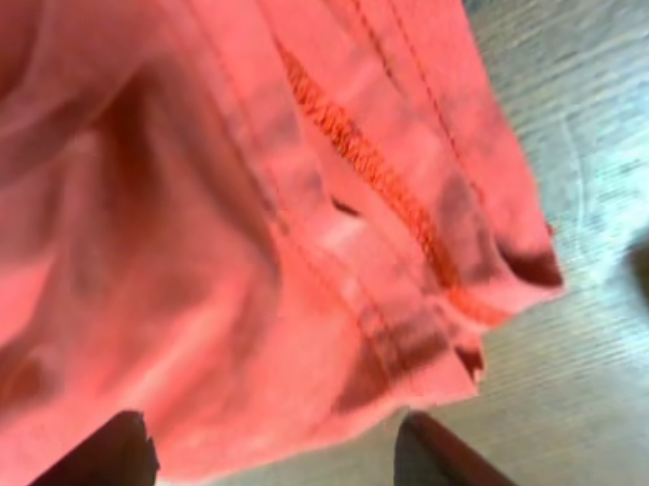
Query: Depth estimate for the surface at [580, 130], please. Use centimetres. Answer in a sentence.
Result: The surface at [580, 130] has a depth from the camera of 12.3cm.
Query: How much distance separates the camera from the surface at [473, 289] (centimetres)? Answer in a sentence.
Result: The surface at [473, 289] is at a depth of 13.5cm.
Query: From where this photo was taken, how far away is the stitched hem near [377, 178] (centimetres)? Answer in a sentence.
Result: The stitched hem near [377, 178] appears at a camera distance of 12.8cm.
